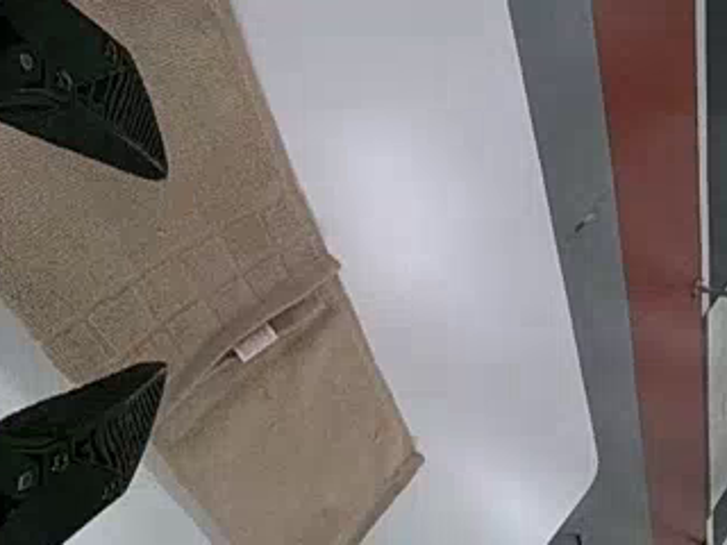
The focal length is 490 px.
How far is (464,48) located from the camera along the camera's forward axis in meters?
0.405

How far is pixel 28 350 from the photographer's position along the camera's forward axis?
0.848 ft

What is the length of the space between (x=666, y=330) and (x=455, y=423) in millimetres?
2897

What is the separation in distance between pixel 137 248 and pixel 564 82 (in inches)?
76.66

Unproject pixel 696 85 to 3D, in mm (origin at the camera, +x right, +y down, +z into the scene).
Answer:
(1661, -939, 2488)

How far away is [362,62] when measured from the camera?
1.145 ft

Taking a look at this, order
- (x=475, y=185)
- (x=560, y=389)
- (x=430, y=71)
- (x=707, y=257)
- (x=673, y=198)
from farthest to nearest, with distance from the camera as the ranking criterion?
1. (x=707, y=257)
2. (x=673, y=198)
3. (x=560, y=389)
4. (x=475, y=185)
5. (x=430, y=71)

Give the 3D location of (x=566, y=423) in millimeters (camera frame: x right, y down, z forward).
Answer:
(264, 197, 648)

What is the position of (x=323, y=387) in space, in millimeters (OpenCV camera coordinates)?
(-31, 89, 381)

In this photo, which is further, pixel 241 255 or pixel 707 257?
pixel 707 257

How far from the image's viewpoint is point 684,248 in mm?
2796

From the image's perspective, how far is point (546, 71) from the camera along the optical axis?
5.863ft

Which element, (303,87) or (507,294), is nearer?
(303,87)

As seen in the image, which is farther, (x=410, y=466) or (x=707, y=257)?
(x=707, y=257)

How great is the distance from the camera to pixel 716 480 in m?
3.911

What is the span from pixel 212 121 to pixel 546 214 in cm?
36.9

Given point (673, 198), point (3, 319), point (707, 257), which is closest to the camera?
point (3, 319)

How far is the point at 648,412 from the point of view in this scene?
2.985 meters

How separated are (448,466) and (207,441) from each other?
279 mm

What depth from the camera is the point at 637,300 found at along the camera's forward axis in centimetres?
259.8

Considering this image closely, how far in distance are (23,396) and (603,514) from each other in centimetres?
335.3

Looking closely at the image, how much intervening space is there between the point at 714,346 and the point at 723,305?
27.7 cm

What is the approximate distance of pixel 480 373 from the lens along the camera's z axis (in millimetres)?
510
